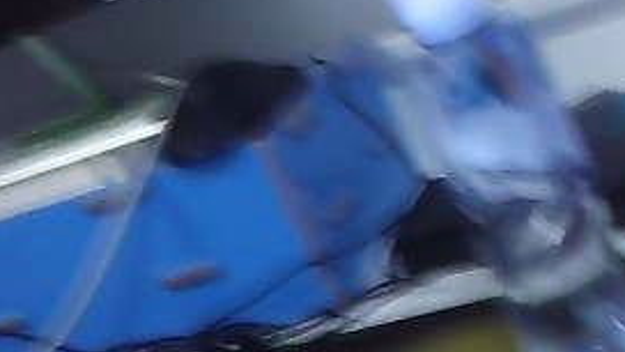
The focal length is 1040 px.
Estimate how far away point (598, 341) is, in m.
0.434
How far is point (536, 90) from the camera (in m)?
0.413
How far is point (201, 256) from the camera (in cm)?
63.0
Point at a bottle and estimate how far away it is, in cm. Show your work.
Location: (525, 182)
Edges: (461, 205), (584, 143)
Size in pixels = √((584 − 461)² + (205 − 143)²) = 138 px
Real size ≈ 5.7 cm
Depth = focal length × real size / size in pixels = 1040 × 5.7 / 138 = 43.0 cm
